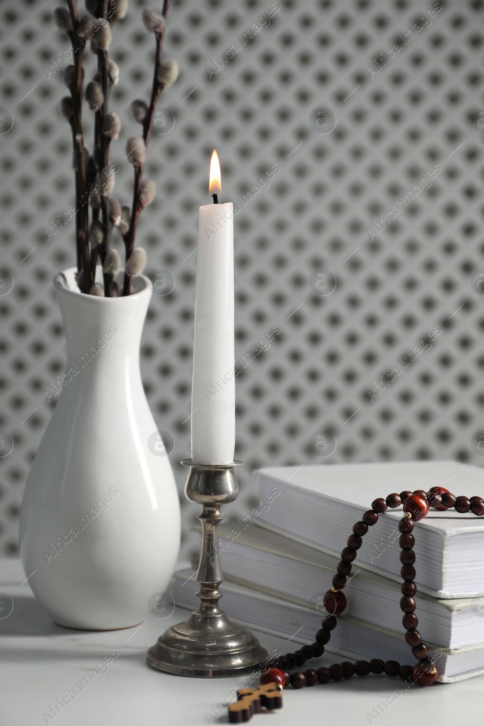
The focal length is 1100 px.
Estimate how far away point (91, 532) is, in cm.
57.8
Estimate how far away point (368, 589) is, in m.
0.57
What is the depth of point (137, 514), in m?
0.59
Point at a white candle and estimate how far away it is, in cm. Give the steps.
Location: (213, 334)
Edges: (211, 462), (215, 153)
Size in pixels = √((215 - 211)² + (462 - 153)²) = 309 px
Actual size ≈ 14.9 cm
Distance from the camera = focal length · actual size / size in pixels = 1100 · 14.9 / 309 = 53.0 cm
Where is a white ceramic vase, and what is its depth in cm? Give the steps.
Location: (99, 474)
Edges: (73, 268), (96, 628)
Size in pixels = √((96 - 73)² + (628 - 268)²) = 361 px
Actual size ≈ 19.4 cm
Distance from the camera = focal length · actual size / size in pixels = 1100 · 19.4 / 361 = 59.1 cm
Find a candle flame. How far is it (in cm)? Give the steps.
Location: (215, 174)
Edges: (214, 149), (215, 191)
Size in pixels = √((215 - 214)² + (191 - 149)²) = 42 px
Actual size ≈ 2.1 cm
Distance from the camera = focal length · actual size / size in pixels = 1100 · 2.1 / 42 = 55.0 cm
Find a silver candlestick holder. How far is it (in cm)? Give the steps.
Location: (207, 622)
Edges: (205, 677), (212, 465)
Size in pixels = √((212 - 205)² + (677 - 465)²) = 212 px
Actual size ≈ 10.3 cm
Distance from the camera = focal length · actual size / size in pixels = 1100 · 10.3 / 212 = 53.4 cm
